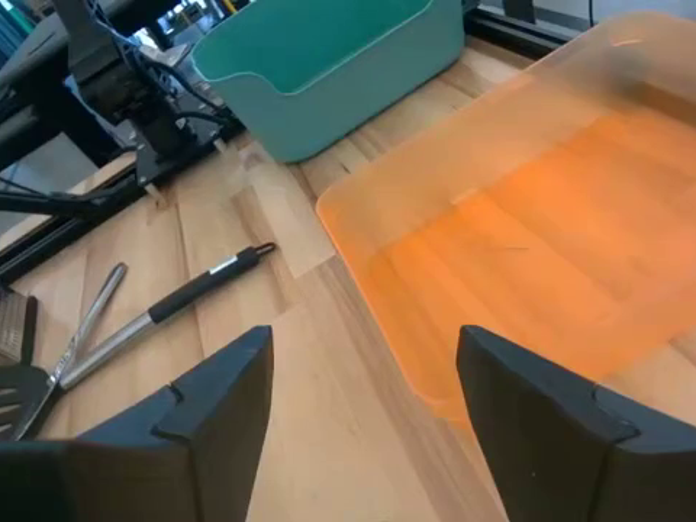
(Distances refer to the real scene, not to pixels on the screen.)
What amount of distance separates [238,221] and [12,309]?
28.5 cm

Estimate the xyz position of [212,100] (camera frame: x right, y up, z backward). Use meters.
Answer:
(-0.184, 0.217, -0.629)

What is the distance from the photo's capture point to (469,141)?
13.63 inches

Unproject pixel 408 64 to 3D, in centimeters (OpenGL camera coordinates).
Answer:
(5.9, 19.4, -46.8)

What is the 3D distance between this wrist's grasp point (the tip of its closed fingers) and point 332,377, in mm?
212

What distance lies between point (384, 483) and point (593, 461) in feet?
0.700

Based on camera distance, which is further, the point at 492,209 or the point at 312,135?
the point at 312,135

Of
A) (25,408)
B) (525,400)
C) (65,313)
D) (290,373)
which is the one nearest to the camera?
(525,400)

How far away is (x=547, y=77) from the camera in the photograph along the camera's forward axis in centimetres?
33.6

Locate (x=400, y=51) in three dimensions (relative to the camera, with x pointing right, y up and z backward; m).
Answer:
(0.050, 0.201, -0.454)

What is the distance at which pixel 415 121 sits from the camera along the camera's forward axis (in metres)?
0.463

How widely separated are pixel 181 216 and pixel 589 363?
17.53 inches

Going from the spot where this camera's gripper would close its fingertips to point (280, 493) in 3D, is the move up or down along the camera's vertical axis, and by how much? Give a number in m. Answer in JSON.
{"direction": "down", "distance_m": 0.118}

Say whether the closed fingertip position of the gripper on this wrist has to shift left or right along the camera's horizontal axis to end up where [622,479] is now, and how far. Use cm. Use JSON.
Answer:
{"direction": "right", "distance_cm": 2.8}

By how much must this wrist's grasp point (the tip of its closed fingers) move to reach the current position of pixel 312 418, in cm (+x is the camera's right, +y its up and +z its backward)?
(-2.9, -8.2, -19.0)

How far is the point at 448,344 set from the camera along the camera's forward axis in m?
0.293

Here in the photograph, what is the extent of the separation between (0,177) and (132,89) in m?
0.707

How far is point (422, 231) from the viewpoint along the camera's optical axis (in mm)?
364

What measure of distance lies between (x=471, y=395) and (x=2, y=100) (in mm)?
1244

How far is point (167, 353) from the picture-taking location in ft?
1.296

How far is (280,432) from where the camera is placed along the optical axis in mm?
301

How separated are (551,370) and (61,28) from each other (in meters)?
1.237

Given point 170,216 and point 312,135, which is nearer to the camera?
point 312,135

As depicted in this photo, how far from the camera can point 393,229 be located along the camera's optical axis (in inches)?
14.43

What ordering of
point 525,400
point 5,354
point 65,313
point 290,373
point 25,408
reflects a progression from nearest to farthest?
1. point 525,400
2. point 290,373
3. point 25,408
4. point 5,354
5. point 65,313

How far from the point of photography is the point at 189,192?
22.41 inches
